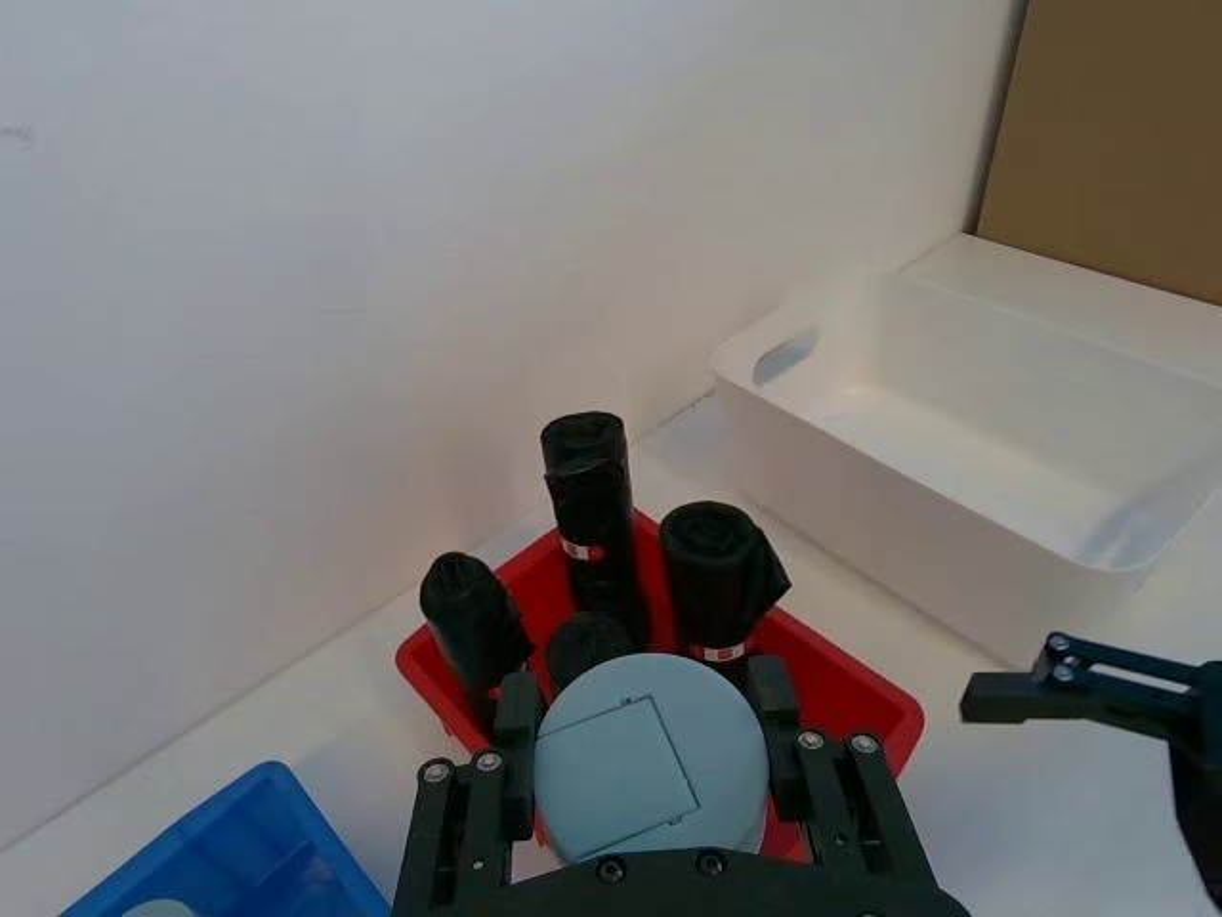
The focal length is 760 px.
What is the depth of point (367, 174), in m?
0.40
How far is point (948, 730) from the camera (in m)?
0.43
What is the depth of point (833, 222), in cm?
69.7
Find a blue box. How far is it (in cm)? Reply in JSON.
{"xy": [256, 851], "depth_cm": 39.4}
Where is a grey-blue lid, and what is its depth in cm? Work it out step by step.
Location: (652, 755)
Edges: (535, 761), (764, 749)
Apparent span = √((764 - 535)² + (761 - 749)²) = 229 px
True span ≈ 4.9 cm
Depth = focal length × true span / apparent span = 760 × 4.9 / 229 = 16.3 cm
